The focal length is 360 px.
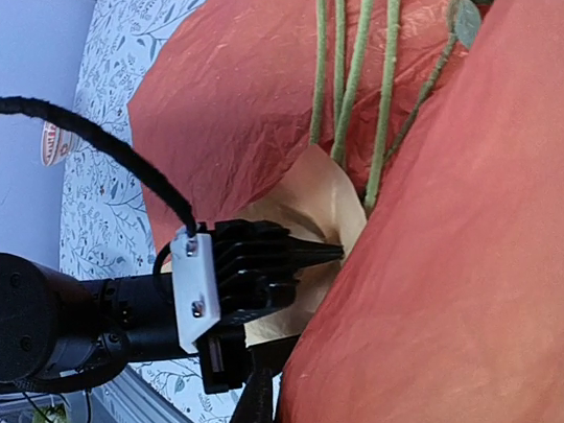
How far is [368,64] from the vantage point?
0.235m

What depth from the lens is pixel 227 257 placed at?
128 millimetres

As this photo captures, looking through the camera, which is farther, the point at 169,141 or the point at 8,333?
the point at 169,141

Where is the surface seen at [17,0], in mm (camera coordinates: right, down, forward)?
(-589, -469, 540)

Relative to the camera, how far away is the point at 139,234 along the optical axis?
0.430 m

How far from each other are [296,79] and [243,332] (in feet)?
0.652

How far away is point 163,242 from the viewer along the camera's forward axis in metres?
0.392

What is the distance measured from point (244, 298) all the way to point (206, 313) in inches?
0.69

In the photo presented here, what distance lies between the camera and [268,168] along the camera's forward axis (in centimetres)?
29.4

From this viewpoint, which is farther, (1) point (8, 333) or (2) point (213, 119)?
(2) point (213, 119)

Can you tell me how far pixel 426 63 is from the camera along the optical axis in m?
0.207

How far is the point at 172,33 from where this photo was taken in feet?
1.317

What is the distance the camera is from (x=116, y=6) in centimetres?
54.2

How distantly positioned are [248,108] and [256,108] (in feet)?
0.036

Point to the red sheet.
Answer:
[477,266]

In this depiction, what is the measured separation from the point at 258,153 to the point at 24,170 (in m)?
0.641

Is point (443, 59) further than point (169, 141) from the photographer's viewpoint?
No

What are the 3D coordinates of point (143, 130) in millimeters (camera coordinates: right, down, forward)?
(-180, -106, 431)
